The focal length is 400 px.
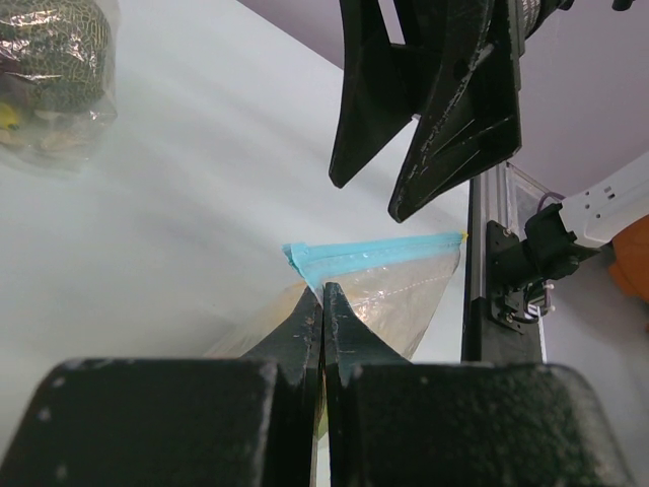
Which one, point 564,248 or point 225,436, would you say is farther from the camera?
point 564,248

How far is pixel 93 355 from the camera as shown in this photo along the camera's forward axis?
1.086ft

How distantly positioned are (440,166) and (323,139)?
0.412m

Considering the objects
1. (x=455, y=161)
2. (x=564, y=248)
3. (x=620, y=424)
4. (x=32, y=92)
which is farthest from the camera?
(x=620, y=424)

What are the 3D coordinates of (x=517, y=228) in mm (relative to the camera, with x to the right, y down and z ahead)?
(350, -33, 728)

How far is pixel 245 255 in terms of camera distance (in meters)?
0.445

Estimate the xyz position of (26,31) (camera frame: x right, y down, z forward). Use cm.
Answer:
(-24.9, -17.7, 32.5)

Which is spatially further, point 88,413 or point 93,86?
point 93,86

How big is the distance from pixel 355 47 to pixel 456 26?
74 millimetres

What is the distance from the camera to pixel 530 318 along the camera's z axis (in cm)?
60.2

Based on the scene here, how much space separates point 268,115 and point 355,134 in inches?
14.34

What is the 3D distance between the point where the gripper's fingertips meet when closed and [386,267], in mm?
70

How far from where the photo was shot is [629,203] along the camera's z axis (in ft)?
1.514

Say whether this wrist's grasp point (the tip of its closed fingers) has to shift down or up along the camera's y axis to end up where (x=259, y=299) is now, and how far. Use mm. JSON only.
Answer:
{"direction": "down", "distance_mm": 39}

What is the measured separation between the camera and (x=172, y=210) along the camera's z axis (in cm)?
42.9

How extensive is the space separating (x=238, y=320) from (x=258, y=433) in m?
0.388

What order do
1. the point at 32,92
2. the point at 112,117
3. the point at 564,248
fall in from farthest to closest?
the point at 564,248
the point at 112,117
the point at 32,92

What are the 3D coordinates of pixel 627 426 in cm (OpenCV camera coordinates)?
(47.0, 28.2, 61.6)

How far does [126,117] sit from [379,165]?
0.365m

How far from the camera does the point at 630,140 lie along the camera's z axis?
75.6 centimetres

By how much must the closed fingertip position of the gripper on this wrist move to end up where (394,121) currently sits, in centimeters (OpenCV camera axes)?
(4.5, -9.8, 10.5)

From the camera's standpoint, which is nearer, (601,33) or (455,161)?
(455,161)

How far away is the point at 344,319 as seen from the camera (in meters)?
0.106

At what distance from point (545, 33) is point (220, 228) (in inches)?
24.22

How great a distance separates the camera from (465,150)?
0.215m

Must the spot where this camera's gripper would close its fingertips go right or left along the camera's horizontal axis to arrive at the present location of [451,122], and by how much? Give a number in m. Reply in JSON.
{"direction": "right", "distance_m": 0.066}

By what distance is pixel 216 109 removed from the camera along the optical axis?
0.529m
